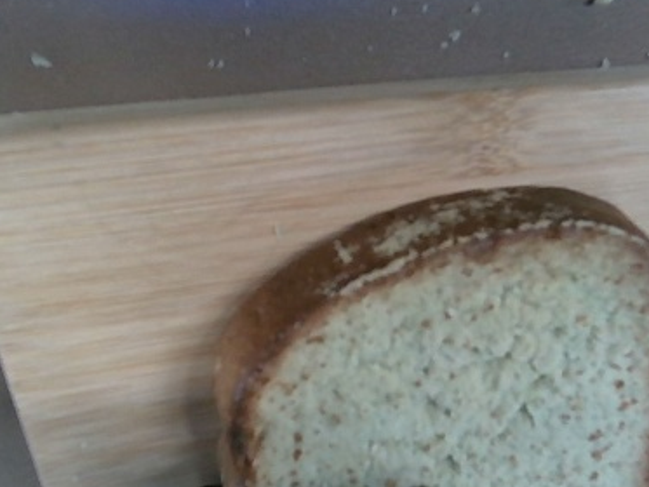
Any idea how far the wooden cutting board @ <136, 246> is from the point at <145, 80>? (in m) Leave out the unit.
0.031
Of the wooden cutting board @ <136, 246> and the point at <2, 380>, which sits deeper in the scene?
point at <2, 380>
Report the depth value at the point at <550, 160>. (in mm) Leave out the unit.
141
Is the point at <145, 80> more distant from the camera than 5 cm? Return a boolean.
true
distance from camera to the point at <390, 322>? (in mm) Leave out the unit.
129
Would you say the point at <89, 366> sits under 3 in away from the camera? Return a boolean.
false
